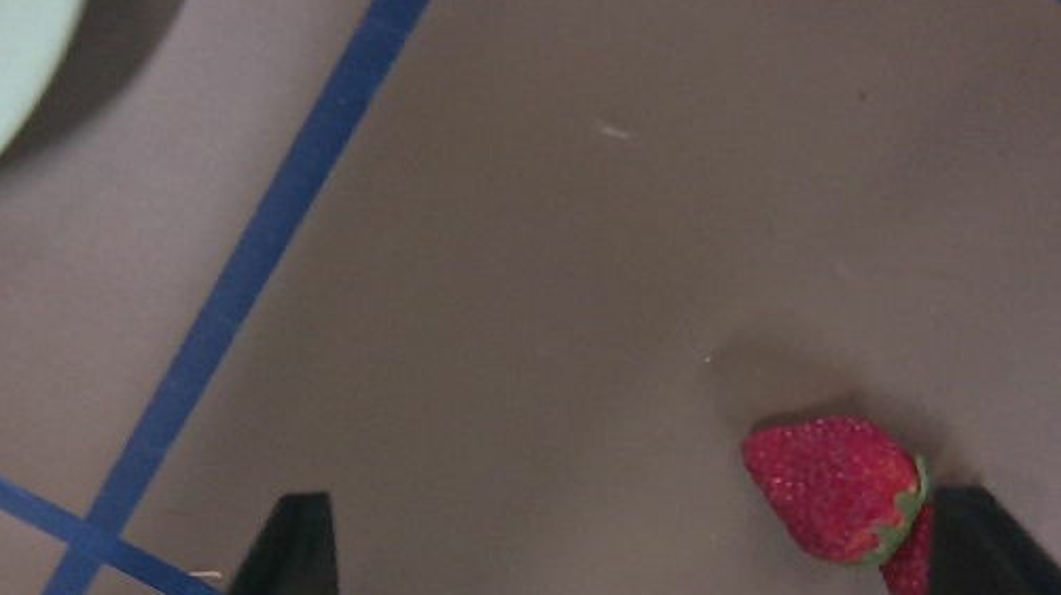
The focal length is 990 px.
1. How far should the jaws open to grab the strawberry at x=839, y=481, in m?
Something like 0.036 meters.
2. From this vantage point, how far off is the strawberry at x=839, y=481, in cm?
Maybe 20.8 centimeters.
